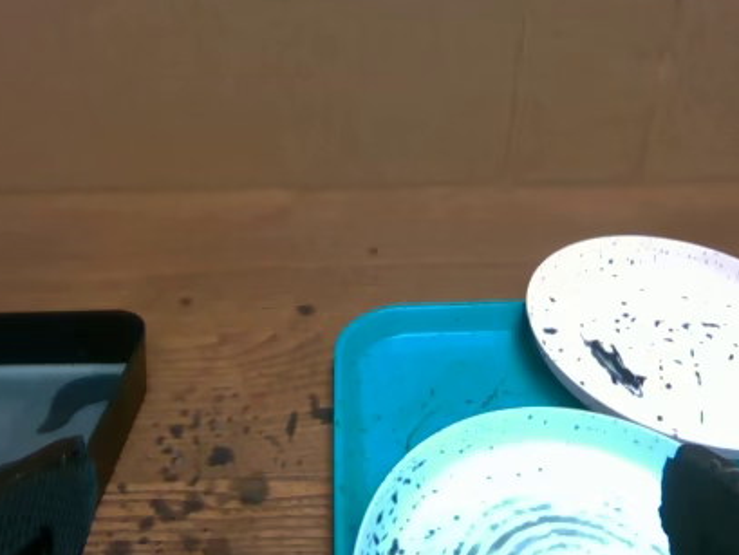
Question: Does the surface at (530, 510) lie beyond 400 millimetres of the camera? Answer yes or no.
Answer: no

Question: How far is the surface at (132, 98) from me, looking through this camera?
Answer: 571 millimetres

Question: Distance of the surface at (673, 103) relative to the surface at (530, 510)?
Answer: 483 millimetres

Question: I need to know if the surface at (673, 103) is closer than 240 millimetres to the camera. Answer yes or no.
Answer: no

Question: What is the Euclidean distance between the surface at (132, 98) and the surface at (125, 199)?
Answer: 100 millimetres

